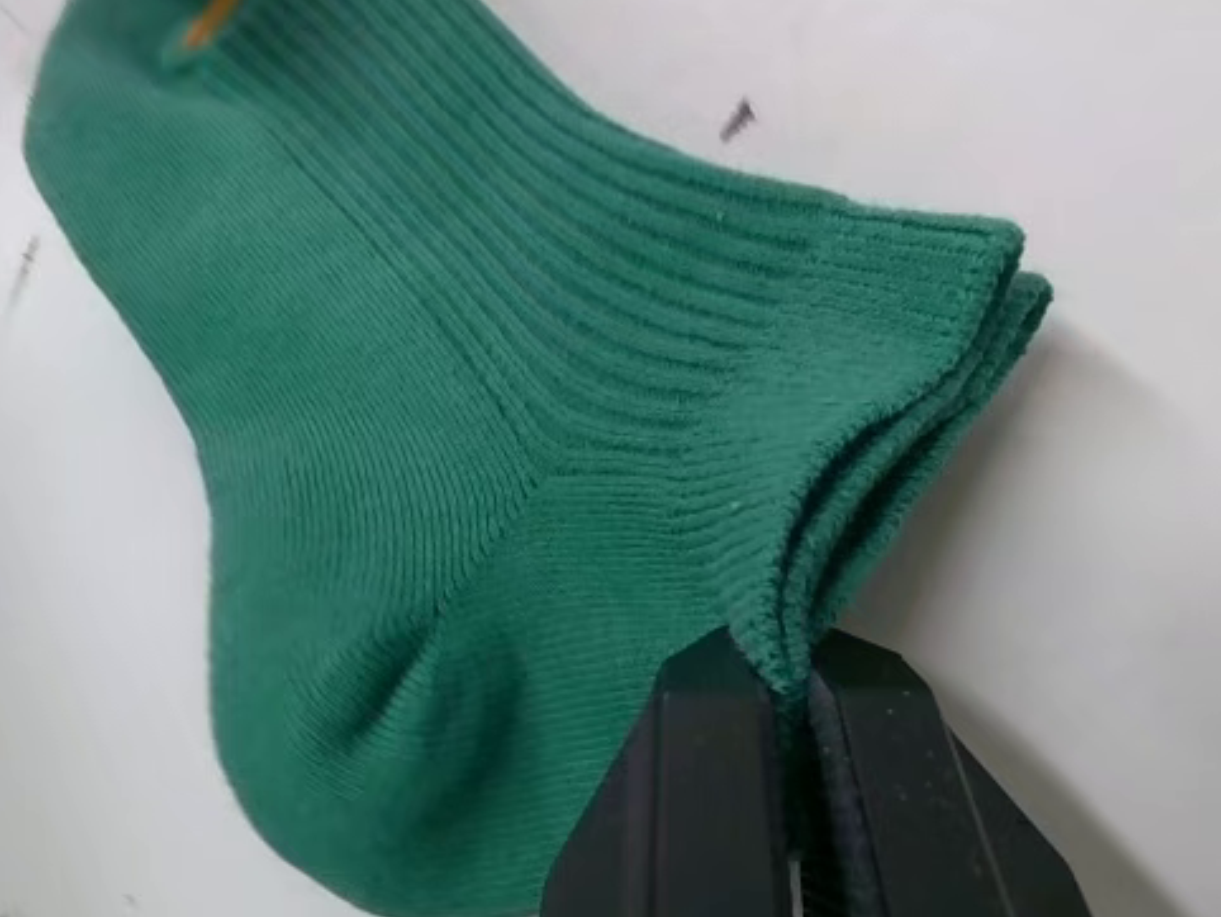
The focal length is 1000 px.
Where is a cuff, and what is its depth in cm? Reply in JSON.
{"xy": [892, 333], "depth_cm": 9.4}
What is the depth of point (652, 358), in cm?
11.4
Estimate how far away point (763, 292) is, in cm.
10.7
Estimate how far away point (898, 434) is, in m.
0.087
